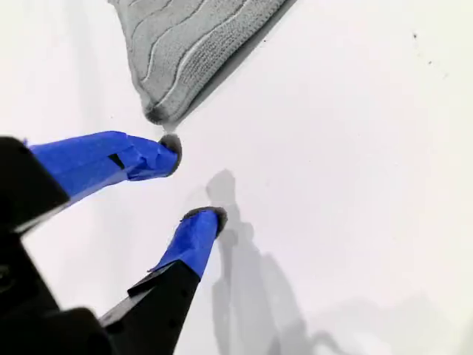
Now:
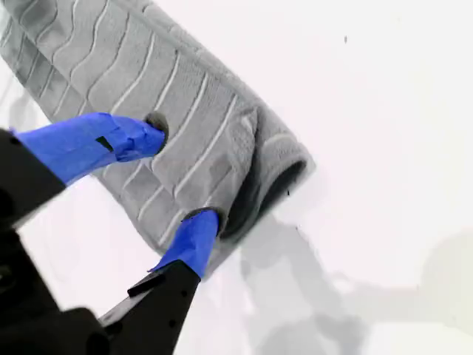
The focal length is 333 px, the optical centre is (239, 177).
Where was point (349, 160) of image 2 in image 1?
out of view
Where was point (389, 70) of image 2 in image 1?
out of view
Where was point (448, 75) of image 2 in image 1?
out of view
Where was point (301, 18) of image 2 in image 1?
out of view
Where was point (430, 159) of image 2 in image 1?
out of view
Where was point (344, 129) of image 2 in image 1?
out of view
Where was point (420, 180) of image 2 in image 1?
out of view
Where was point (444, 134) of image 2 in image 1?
out of view
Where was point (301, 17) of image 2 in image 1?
out of view
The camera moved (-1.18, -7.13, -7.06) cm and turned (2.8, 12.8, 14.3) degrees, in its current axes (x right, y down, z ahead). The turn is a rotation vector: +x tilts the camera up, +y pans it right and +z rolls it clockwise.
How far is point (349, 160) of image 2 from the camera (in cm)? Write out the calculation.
Match in image 1: out of view, so can't triangulate
Depth by eye ≈ 16.8 cm
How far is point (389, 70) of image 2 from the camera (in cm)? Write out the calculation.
Match in image 1: out of view, so can't triangulate
Depth by eye ≈ 15.7 cm
